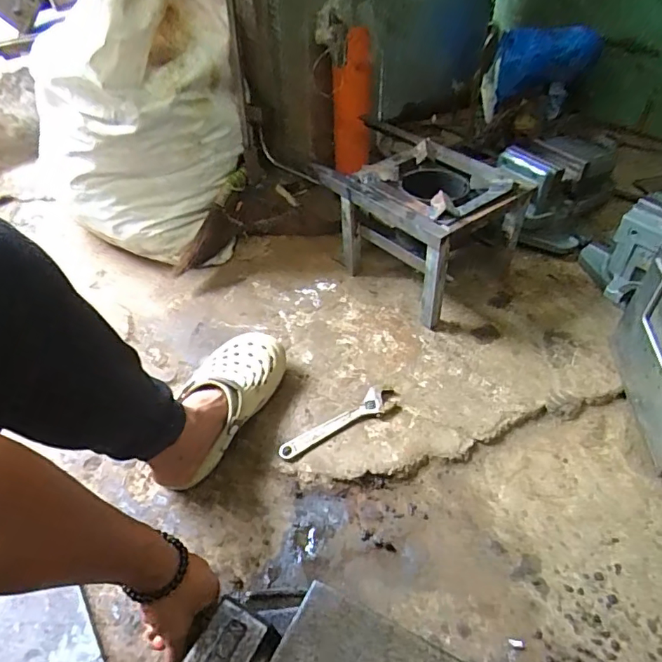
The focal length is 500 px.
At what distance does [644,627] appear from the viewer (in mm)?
562

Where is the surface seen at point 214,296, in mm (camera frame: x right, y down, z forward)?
(-235, -68, 999)

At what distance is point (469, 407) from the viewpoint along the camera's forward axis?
75.8cm

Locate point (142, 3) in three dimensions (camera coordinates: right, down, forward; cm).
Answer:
(-35.1, -61.1, 92.5)

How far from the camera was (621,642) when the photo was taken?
0.553 metres

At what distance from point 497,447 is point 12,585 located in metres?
0.606

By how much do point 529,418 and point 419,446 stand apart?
0.603 feet

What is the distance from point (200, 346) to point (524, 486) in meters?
0.581

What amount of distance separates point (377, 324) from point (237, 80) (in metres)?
0.592

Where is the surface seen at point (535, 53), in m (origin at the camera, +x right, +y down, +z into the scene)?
(0.503, -0.683, 1.221)

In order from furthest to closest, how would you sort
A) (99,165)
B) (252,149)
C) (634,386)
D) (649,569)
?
1. (252,149)
2. (99,165)
3. (634,386)
4. (649,569)

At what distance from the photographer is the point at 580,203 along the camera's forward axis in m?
1.048

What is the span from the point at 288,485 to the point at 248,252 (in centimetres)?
55.6

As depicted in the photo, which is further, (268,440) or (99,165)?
(99,165)

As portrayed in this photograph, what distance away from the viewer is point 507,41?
1172 millimetres

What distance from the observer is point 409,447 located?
0.712m

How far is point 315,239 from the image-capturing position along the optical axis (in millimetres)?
1106

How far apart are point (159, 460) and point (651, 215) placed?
834 mm

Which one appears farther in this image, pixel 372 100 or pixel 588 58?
pixel 588 58

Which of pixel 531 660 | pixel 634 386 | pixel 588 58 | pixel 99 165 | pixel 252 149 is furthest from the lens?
pixel 588 58

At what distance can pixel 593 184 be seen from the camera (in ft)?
3.458

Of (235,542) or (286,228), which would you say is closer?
(235,542)

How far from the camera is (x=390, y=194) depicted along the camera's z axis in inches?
33.02
